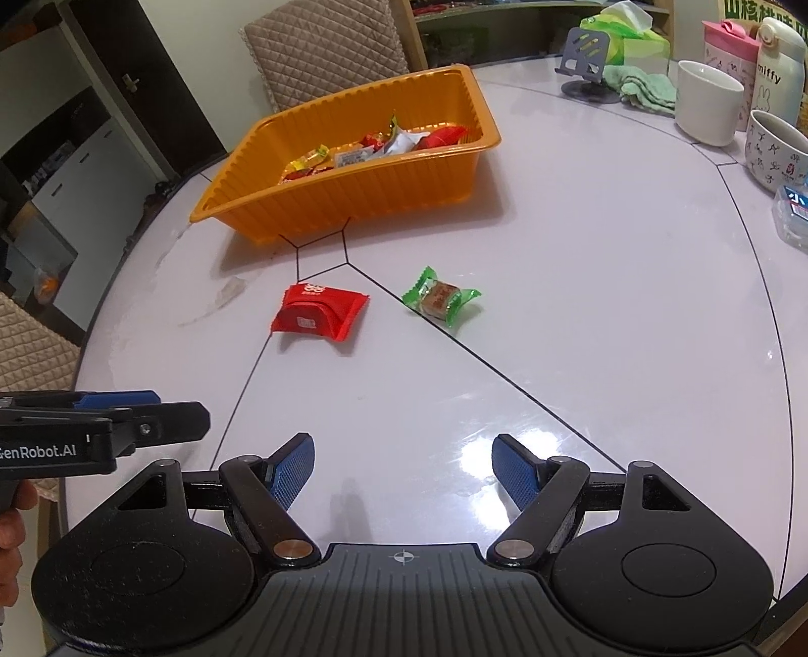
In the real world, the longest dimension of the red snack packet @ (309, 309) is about 5.2 centimeters.
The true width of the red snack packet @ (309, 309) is 3.3 centimeters.
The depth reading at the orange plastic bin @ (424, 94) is 36.2 centimeters.
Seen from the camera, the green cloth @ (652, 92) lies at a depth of 31.1 centimeters.
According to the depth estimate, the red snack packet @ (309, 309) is 24.7 centimeters from the camera.
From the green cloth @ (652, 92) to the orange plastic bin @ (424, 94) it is 29.2 centimeters.
